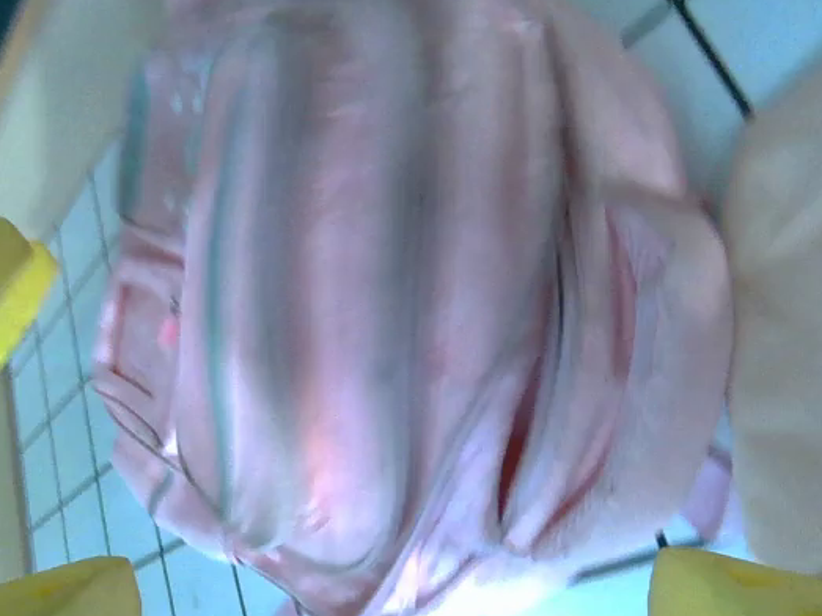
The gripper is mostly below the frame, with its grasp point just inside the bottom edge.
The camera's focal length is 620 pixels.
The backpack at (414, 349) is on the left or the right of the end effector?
right
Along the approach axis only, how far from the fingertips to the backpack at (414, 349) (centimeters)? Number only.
12.8
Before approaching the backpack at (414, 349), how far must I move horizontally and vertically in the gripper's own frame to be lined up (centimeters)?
1.1 to the right, 2.3 down
